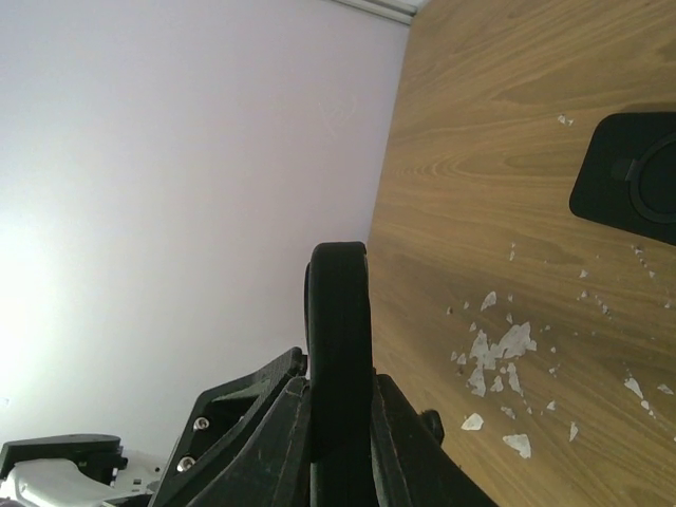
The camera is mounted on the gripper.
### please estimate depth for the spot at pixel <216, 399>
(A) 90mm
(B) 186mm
B

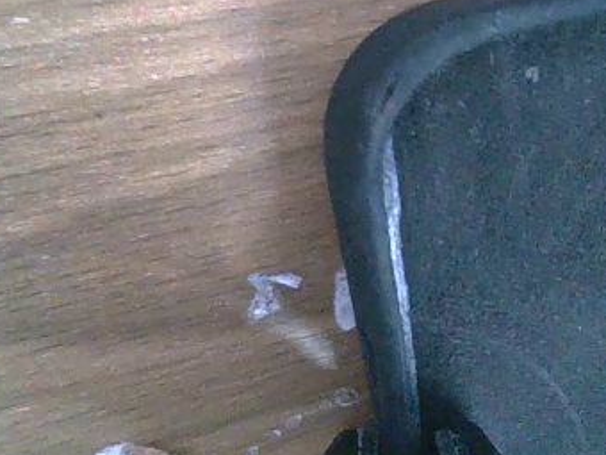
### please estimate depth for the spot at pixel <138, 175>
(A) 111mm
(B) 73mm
B

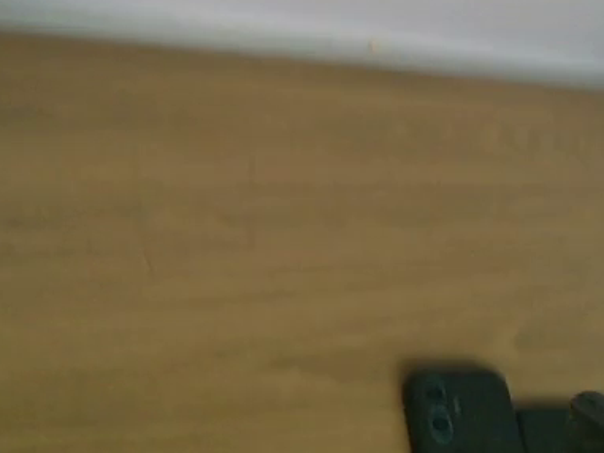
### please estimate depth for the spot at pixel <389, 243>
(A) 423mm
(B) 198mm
A

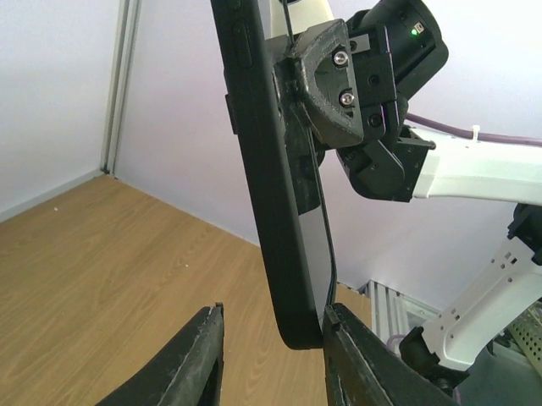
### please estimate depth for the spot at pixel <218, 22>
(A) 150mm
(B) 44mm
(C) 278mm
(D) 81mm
D

